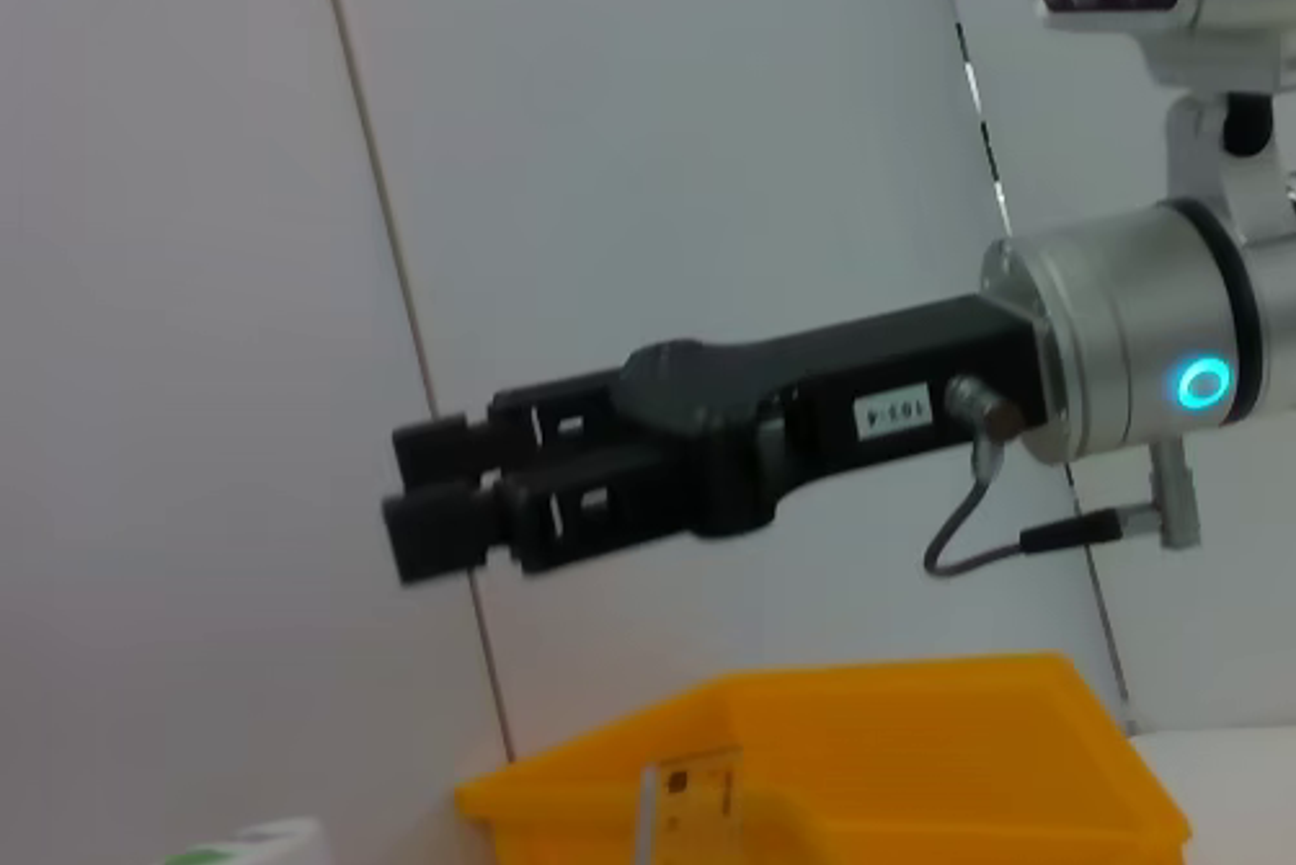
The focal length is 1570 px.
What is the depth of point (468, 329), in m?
0.629
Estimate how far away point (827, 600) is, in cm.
74.7
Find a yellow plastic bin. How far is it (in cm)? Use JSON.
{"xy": [966, 796], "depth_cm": 58.2}
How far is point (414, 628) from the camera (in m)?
0.587
